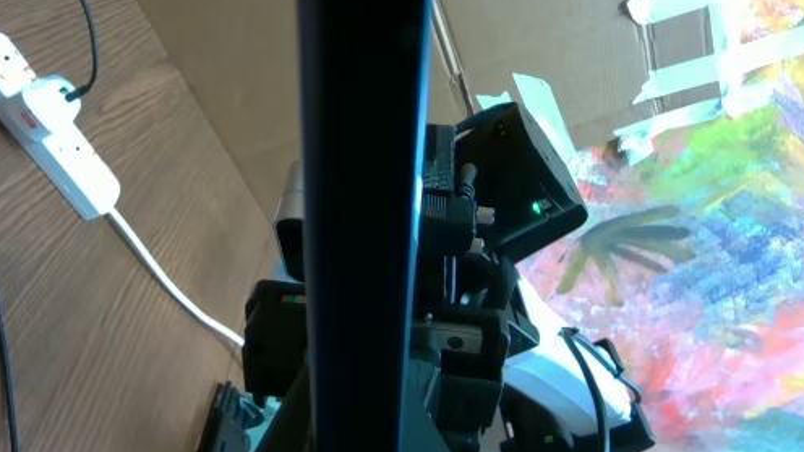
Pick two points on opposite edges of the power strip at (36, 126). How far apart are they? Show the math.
True size: about 6.2 cm
Edges: (19, 141), (67, 100)
Apparent size = sqrt((67 - 19)^2 + (141 - 100)^2) = 63 px
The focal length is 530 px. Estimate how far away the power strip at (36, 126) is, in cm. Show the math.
Distance from the camera = focal length * true size / apparent size = 530 * 6.2 / 63 = 52.2 cm
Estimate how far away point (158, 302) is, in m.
0.64
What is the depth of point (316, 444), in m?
0.07
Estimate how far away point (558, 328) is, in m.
0.37
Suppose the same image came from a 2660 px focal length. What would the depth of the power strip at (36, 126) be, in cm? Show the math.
Distance from the camera = focal length * true size / apparent size = 2660 * 6.2 / 63 = 261.8 cm
